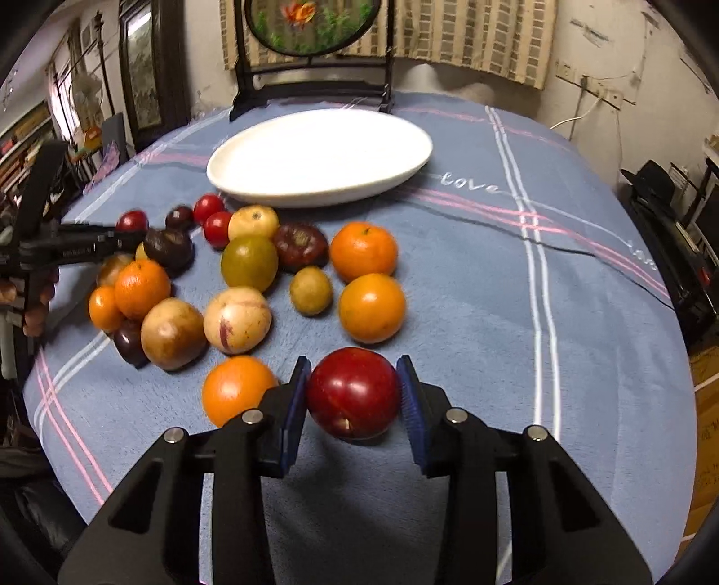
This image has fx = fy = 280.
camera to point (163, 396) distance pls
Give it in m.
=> 0.128 m
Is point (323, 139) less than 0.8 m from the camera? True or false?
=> true
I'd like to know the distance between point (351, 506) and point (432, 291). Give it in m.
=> 0.137 m
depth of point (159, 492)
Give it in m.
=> 0.041 m
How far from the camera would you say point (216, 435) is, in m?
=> 0.065 m
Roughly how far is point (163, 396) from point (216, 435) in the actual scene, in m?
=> 0.100 m
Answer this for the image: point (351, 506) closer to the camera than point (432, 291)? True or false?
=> true
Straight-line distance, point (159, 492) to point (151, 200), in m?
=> 0.372 m
